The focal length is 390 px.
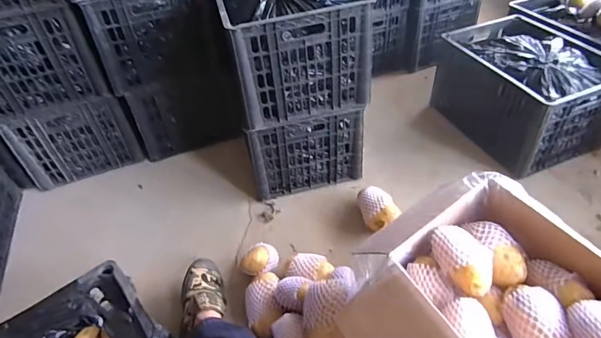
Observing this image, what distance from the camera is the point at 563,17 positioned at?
126.3 cm

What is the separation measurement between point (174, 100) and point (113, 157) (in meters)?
0.280

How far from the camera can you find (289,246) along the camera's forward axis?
3.510 feet

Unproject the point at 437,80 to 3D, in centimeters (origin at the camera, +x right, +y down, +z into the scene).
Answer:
(47.9, -30.9, 133.1)

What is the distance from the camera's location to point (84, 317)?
0.688 meters

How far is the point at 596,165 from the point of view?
1.160 meters

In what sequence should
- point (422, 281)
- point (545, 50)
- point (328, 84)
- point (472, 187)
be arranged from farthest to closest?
point (545, 50)
point (328, 84)
point (472, 187)
point (422, 281)

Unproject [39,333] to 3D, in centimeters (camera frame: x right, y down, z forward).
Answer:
(-44.1, 27.6, 67.8)

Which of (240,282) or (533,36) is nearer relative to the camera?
(240,282)

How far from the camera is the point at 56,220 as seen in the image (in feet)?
3.836

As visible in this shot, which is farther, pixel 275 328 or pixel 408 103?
pixel 408 103

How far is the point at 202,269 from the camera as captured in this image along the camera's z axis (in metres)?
0.948

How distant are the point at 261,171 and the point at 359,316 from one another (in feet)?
1.836

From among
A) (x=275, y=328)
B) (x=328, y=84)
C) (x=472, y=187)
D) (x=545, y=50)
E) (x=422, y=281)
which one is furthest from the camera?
(x=545, y=50)

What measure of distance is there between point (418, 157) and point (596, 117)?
1.627ft

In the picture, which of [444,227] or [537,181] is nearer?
[444,227]

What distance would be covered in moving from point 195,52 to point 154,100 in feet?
0.665

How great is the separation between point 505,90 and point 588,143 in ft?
1.076

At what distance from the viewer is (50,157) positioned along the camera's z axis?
1194 mm

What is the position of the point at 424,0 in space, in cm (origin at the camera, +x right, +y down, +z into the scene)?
(45.4, -62.0, 138.3)

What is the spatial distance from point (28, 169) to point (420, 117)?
1271mm

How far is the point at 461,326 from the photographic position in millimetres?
601

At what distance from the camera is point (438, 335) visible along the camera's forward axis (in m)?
0.572
